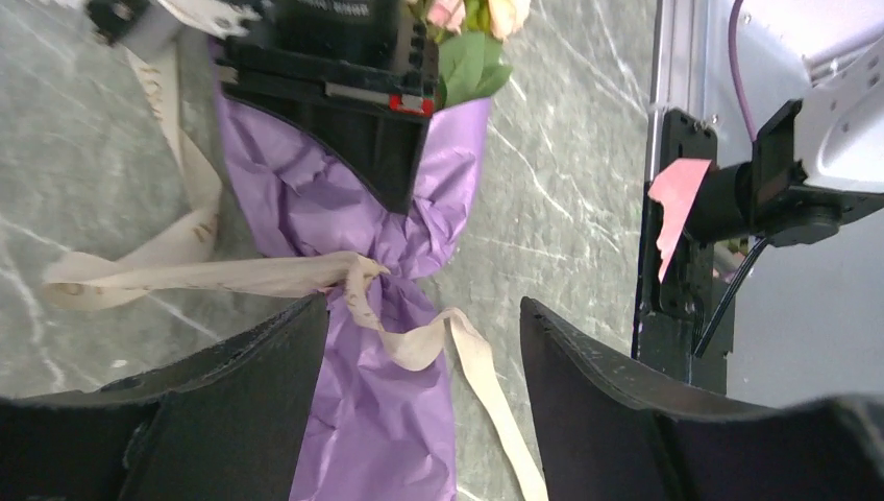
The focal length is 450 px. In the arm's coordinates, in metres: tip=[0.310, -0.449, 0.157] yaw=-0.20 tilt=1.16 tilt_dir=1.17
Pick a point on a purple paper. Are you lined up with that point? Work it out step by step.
Purple paper: pixel (378, 437)
Going straight down, the gripper lands at: (371, 319)
Gap right in the picture ≈ 0.009 m
Gap up in the picture ≈ -0.052 m
Picture right, in the arm's axes = (cos(yaw), sin(yaw)) = (cos(-0.20), sin(-0.20)) = (0.980, -0.199)
Picture up, in the arm's axes = (-sin(yaw), cos(yaw)) = (0.199, 0.980)
Move = gap right × picture right + gap up × picture up = 0.009 × (0.980, -0.199) + (-0.052) × (0.199, 0.980) = (-0.002, -0.053) m
Target = tip + move = (0.310, -0.449) + (-0.002, -0.053) = (0.308, -0.502) m
Length of the move = √((-0.002)² + (-0.053)²) = 0.053 m
Lined up (within 0.02 m)? 0.053 ≥ 0.02, so no
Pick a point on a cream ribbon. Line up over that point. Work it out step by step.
Cream ribbon: pixel (90, 282)
Going straight down, the gripper lands at: (371, 319)
Gap right in the picture ≈ -0.120 m
Gap up in the picture ≈ 0.015 m
Picture right, in the arm's axes = (cos(yaw), sin(yaw)) = (cos(-0.20), sin(-0.20)) = (0.980, -0.199)
Picture up, in the arm's axes = (-sin(yaw), cos(yaw)) = (0.199, 0.980)
Move = gap right × picture right + gap up × picture up = -0.120 × (0.980, -0.199) + 0.015 × (0.199, 0.980) = (-0.115, 0.039) m
Target = tip + move = (0.310, -0.449) + (-0.115, 0.039) = (0.195, -0.410) m
Length of the move = √((-0.115)² + 0.039²) = 0.121 m
Lined up to begin with (within 0.02 m)? 0.121 ≥ 0.02, so no
